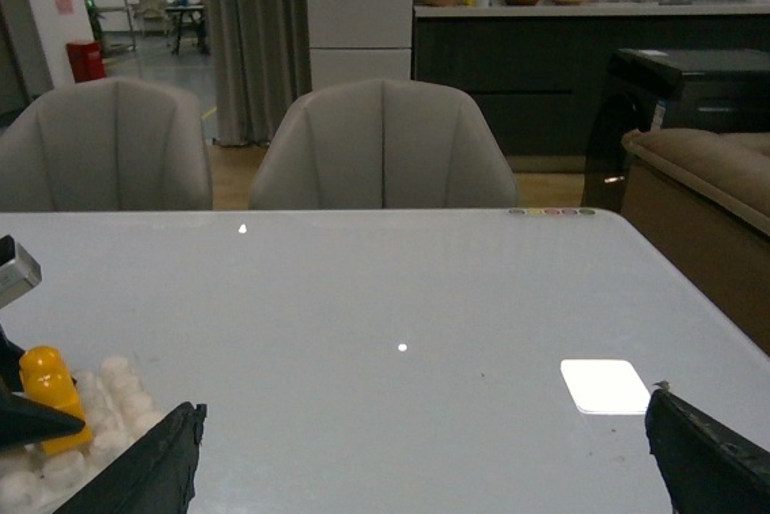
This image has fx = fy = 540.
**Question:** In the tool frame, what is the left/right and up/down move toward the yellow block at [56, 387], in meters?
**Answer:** Move the gripper 0.225 metres to the left and 0.186 metres down.

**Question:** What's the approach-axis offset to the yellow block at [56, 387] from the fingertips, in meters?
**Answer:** Roughly 0.221 metres.

